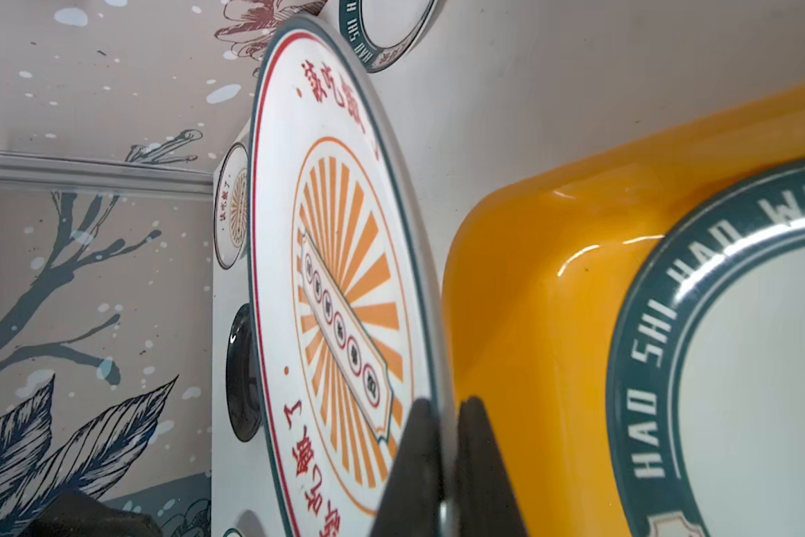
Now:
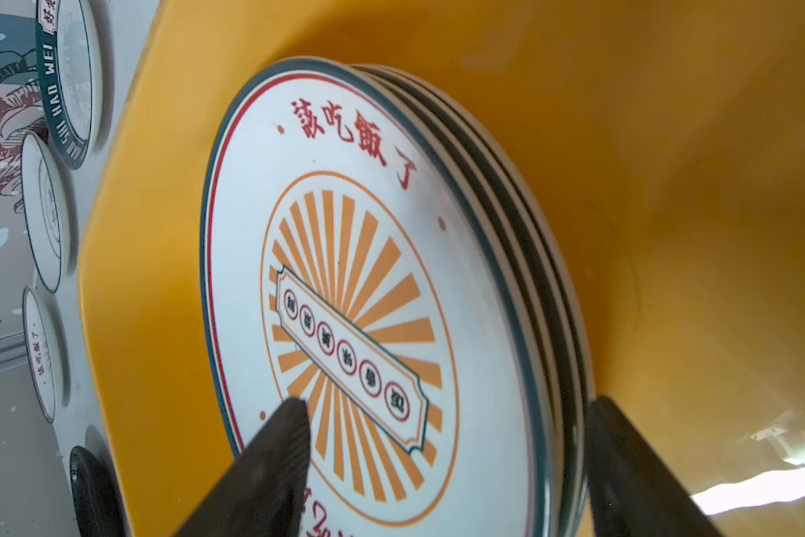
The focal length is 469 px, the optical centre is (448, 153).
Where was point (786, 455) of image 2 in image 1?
out of view
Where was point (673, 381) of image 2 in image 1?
out of view
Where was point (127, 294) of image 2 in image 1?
[496, 256]
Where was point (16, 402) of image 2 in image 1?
[186, 230]
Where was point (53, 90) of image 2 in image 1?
out of view
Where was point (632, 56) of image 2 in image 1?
out of view
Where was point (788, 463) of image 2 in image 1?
out of view
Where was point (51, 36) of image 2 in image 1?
out of view
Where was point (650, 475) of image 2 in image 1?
on the gripper
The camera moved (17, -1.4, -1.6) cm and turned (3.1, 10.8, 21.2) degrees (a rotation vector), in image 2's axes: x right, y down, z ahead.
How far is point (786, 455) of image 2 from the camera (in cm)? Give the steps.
Same point in image 1: out of view, so can't triangulate
Estimated depth: about 11.0 cm
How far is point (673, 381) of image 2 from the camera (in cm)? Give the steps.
Same point in image 1: out of view, so can't triangulate
Estimated depth: about 12.5 cm
